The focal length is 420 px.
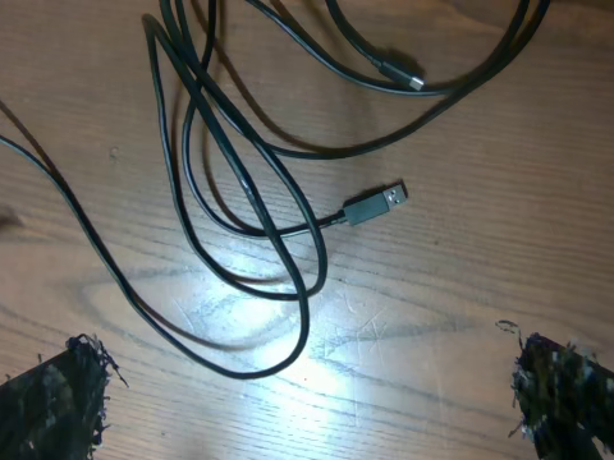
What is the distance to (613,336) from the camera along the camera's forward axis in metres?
0.27

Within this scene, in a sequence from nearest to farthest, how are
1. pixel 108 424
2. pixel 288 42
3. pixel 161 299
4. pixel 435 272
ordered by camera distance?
1. pixel 288 42
2. pixel 435 272
3. pixel 161 299
4. pixel 108 424

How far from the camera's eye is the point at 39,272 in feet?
1.02

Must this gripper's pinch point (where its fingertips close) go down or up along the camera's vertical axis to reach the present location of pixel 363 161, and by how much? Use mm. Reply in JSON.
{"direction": "up", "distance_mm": 78}

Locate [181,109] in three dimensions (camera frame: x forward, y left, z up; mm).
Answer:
(271, 83, 80)

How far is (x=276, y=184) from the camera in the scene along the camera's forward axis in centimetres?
27.5

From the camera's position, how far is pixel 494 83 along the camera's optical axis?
0.25m

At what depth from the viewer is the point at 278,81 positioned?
0.853 feet

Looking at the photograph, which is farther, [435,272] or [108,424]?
[108,424]

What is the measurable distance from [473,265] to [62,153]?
292 millimetres

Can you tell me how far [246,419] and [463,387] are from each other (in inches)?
6.42

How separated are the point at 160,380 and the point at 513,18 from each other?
0.34 meters

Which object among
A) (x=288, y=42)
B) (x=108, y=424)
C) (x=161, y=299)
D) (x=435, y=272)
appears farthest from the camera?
(x=108, y=424)

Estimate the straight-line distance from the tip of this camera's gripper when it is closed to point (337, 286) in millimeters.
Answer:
193

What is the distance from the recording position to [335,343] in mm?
296

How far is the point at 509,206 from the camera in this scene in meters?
0.26

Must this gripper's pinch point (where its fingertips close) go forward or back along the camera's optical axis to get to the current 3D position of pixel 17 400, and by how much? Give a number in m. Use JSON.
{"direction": "back", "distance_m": 0.028}

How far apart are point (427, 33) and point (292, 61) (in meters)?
0.08

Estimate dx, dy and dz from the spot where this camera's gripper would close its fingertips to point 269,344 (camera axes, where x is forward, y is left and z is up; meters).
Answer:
(0.207, 0.026, -0.049)

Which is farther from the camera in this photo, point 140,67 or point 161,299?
point 161,299

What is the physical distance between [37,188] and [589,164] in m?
0.37

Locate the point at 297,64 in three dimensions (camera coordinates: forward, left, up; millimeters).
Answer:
(257, 6, 103)

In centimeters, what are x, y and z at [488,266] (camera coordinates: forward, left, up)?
(27.1, -11.8, -2.4)

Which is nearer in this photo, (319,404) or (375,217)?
(375,217)

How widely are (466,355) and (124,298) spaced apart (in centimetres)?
24.9

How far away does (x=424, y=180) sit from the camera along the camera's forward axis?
263 mm

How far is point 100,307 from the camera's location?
1.024ft
